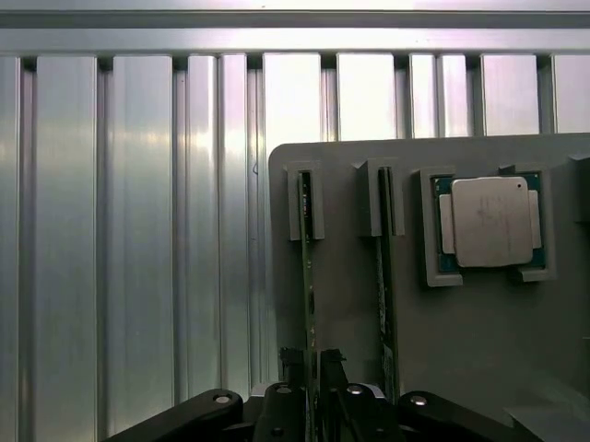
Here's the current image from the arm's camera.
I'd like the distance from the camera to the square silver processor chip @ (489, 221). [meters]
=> about 0.172 meters
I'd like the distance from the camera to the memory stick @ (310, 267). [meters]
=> about 0.176 meters
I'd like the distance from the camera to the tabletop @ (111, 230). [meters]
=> about 0.187 meters
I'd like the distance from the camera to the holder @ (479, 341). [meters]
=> about 0.183 meters
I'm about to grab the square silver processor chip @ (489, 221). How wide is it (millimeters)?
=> about 38 millimeters
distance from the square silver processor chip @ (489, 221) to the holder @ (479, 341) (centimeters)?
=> about 6.2 centimeters
